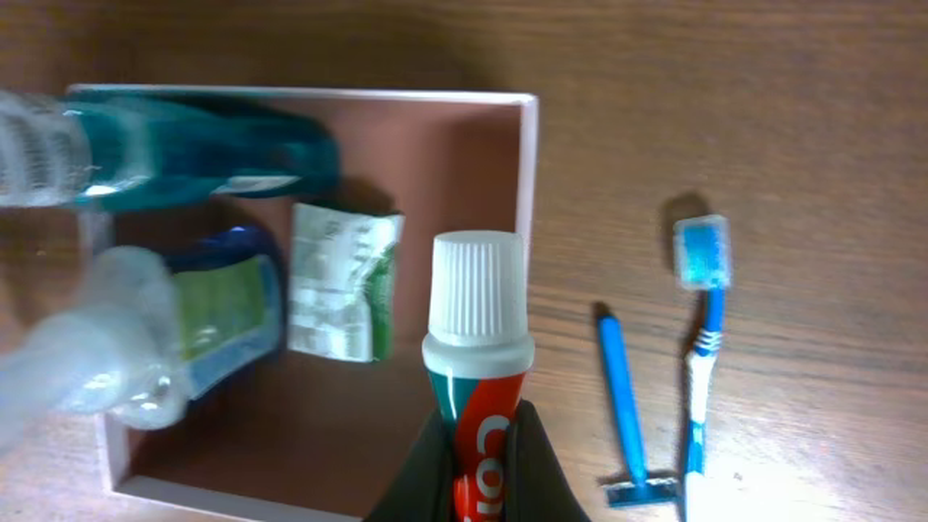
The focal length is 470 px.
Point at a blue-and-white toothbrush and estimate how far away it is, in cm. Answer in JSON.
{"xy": [701, 232], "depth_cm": 23.8}
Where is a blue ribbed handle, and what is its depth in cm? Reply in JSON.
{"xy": [611, 328], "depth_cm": 25.9}
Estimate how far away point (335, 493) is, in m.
0.24
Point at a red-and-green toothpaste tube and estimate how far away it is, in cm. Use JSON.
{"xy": [479, 345], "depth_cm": 7.8}
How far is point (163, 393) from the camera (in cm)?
20.1
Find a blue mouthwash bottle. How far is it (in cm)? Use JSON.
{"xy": [121, 152], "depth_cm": 14.3}
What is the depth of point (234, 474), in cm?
25.1
